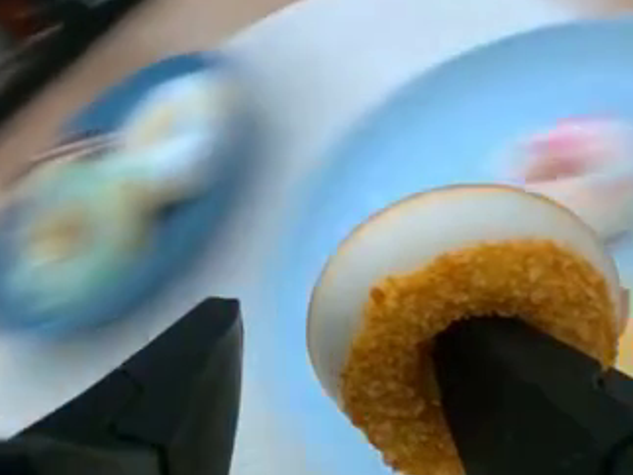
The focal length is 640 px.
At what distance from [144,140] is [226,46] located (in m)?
0.131

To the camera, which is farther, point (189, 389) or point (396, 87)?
point (396, 87)

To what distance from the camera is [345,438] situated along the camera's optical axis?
217 mm

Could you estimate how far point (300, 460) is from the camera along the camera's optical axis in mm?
222

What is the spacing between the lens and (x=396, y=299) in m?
0.093

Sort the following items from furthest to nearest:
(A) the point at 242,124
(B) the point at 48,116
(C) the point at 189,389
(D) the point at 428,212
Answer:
(B) the point at 48,116 → (A) the point at 242,124 → (D) the point at 428,212 → (C) the point at 189,389

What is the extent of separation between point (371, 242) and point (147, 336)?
0.230 meters

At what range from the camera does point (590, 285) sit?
0.305ft

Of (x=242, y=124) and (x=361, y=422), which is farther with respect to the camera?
(x=242, y=124)

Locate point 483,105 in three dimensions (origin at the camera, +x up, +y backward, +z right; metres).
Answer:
(0.055, -0.267, 0.069)

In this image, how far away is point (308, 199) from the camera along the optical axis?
285 millimetres

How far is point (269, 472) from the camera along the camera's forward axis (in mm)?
226

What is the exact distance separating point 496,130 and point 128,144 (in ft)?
0.682

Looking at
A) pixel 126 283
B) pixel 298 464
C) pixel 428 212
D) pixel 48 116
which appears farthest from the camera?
pixel 48 116

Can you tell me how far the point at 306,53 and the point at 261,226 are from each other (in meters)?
0.128

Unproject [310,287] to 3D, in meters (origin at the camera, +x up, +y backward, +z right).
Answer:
(-0.020, -0.261, -0.003)

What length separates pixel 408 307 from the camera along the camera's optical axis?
3.67 inches

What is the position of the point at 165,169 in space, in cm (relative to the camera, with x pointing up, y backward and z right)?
(3.5, -32.2, -7.8)

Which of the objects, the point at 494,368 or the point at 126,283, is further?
the point at 126,283

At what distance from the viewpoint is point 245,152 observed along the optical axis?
348 mm

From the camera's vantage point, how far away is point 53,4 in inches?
23.06

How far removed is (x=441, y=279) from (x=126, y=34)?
56.6 centimetres

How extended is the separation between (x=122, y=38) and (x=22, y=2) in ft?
0.336
